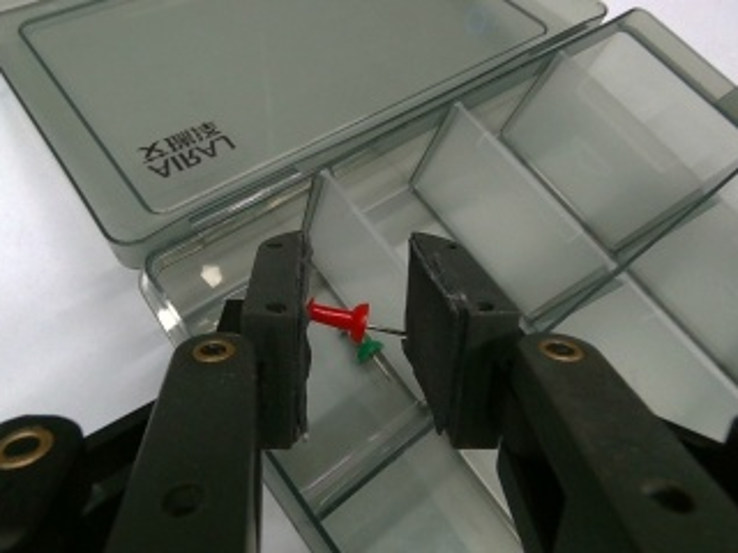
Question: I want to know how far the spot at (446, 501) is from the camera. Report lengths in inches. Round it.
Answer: 5

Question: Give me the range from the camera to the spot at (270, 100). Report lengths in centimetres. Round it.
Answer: 17

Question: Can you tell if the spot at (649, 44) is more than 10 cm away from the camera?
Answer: yes

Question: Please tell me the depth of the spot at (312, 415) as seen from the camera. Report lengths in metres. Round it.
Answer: 0.14

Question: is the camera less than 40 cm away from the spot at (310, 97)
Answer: yes

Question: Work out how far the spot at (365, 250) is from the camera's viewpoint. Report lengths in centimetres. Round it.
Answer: 13

